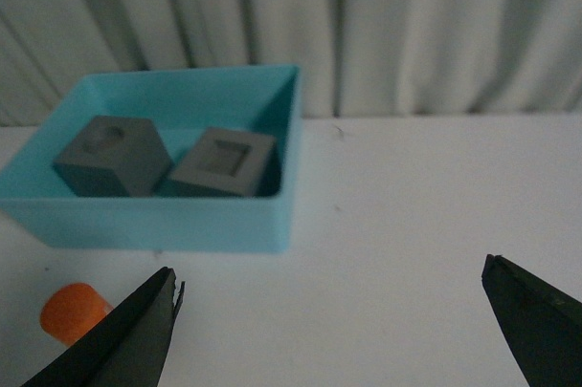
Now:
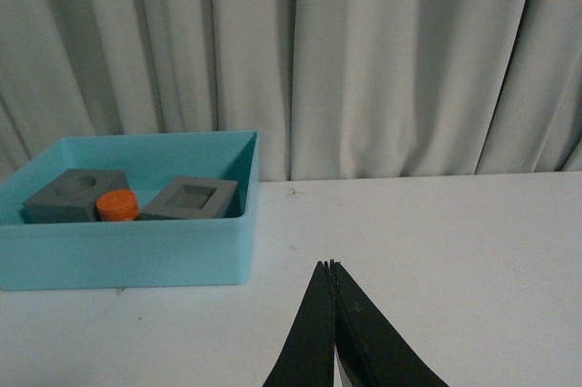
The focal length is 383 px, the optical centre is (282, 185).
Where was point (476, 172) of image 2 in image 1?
[567, 109]
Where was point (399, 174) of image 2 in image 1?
[469, 110]
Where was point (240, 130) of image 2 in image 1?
[278, 63]
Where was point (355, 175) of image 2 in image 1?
[414, 111]
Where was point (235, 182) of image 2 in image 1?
[272, 139]
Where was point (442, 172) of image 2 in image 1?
[524, 108]
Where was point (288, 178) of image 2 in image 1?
[335, 113]
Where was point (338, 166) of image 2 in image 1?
[394, 102]
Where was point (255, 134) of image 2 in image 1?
[295, 69]
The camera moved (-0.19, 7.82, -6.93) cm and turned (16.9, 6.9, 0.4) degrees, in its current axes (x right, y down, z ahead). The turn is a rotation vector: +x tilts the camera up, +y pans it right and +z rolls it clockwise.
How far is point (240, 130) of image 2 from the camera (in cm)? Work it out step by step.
Same point in image 1: (278, 63)
Lens distortion: small
Without the rotation = (278, 63) rotated by (-16.9, -6.9, -0.4) degrees = (232, 180)
Parallax in y = 180 - 130 = 50 px
Pixels from centre = 180 - 185 = -5 px
Depth = (focal length × move down - pixels from centre × move ahead) / parallax = (383 × 7.82 - (-5) × (-6.93)) / 50 = (2995.06 - 34.65) / 50 = 2960.41 / 50 = 59.2 cm
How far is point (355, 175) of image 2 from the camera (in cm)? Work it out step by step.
Same point in image 1: (414, 111)
Lens distortion: small
Without the rotation = (414, 111) rotated by (-16.9, -6.9, -0.4) degrees = (363, 225)
Parallax in y = 225 - 175 = 50 px
Pixels from centre = 225 - 185 = 40 px
Depth = (focal length × move down - pixels from centre × move ahead) / parallax = (383 × 7.82 - 40 × (-6.93)) / 50 = (2995.06 - (-277.2)) / 50 = 3272.26 / 50 = 65.4 cm
